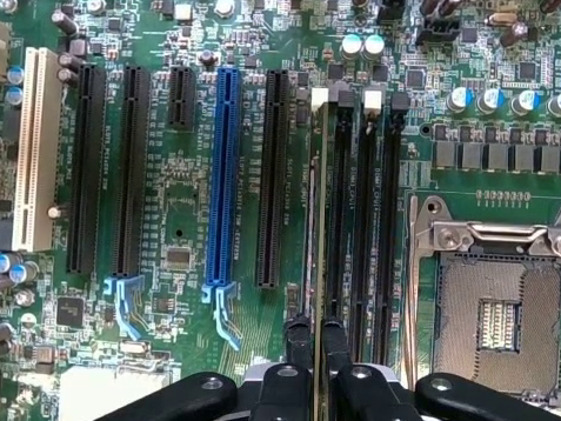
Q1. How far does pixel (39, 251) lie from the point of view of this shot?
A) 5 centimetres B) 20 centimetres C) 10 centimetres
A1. B

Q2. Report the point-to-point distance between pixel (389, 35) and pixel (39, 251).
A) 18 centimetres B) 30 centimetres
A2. A

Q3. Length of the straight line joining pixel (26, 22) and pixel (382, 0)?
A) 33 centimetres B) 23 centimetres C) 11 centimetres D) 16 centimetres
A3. D

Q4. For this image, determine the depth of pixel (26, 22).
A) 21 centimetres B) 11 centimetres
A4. A

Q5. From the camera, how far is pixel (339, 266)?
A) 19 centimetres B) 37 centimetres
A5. A

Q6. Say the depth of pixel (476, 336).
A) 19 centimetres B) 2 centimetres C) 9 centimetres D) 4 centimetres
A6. A

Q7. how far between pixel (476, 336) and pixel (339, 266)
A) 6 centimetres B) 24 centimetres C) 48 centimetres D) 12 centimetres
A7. A

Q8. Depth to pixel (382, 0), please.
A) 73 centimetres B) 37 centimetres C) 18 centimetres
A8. C

